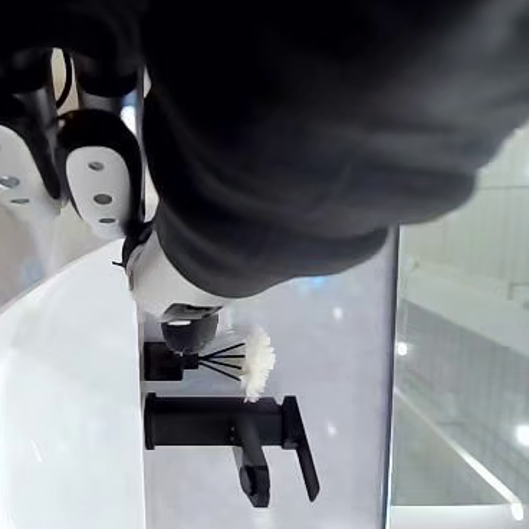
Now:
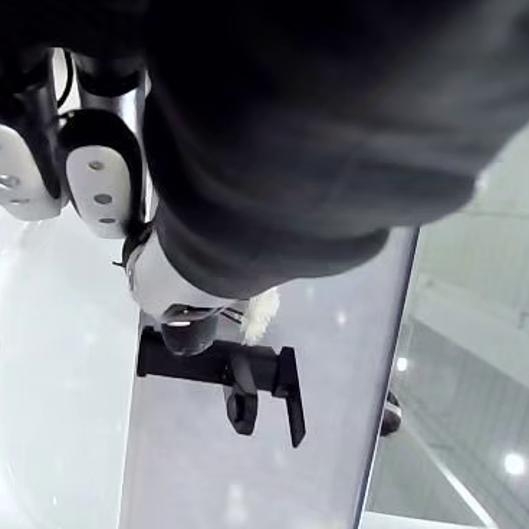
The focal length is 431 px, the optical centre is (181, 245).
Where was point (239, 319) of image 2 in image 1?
[238, 377]
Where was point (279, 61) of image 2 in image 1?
on the gripper
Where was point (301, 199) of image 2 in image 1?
on the gripper
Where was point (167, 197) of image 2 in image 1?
on the gripper
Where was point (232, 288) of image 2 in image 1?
on the gripper
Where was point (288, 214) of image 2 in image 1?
on the gripper
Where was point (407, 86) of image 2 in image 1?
on the gripper
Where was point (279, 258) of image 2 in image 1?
on the gripper
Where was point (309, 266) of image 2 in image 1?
on the gripper
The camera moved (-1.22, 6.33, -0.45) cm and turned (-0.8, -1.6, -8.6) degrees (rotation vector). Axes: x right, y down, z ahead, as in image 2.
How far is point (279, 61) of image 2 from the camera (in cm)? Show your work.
Match in image 1: it moves with the camera, so can't triangulate
Estimated depth: about 5.6 cm
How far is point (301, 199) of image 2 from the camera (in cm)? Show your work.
Match in image 1: it moves with the camera, so can't triangulate
Estimated depth: about 7.2 cm
